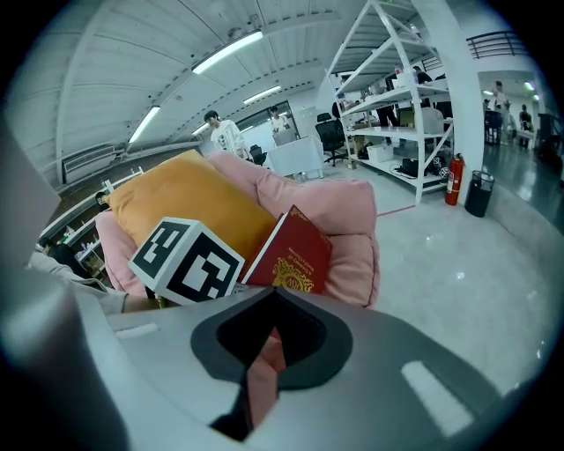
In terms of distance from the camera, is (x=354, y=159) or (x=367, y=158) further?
(x=354, y=159)

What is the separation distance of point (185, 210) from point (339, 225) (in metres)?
0.427

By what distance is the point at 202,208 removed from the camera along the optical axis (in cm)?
32.7

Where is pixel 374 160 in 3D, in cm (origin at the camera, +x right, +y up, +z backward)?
(136.9, 89.8, -159.8)

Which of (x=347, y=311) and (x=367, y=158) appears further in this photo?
(x=367, y=158)

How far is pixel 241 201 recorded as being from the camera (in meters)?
0.399

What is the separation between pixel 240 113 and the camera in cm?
428.2

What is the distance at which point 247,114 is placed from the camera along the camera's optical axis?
169.61 inches

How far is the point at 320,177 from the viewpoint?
7.554 ft

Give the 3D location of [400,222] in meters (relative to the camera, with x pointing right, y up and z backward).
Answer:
(0.987, -0.001, -0.870)

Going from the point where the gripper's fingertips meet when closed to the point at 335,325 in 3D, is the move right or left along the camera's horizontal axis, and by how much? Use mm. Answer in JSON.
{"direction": "right", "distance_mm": 34}

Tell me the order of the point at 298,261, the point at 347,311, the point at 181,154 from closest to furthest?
1. the point at 347,311
2. the point at 298,261
3. the point at 181,154

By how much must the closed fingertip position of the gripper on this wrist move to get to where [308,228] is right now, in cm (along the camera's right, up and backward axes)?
(7.6, 3.8, -20.6)

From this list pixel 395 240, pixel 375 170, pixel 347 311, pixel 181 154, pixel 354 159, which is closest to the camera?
pixel 347 311

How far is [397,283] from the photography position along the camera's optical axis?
570 millimetres

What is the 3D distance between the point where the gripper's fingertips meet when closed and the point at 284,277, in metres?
0.137

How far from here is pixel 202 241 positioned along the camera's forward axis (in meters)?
0.102

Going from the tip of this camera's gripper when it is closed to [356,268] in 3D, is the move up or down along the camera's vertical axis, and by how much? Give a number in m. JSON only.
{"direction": "down", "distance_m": 0.063}

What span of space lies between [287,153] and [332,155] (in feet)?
4.445

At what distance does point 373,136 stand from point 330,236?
7.705ft

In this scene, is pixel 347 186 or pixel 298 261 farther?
pixel 347 186

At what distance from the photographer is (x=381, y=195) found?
123.7 cm

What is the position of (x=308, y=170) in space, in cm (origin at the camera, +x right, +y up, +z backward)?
(49.1, 88.7, -215.6)

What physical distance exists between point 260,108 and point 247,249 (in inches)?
231.45

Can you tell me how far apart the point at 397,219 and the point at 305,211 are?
1040 mm

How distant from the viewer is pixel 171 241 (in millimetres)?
92

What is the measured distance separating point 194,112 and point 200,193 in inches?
189.57
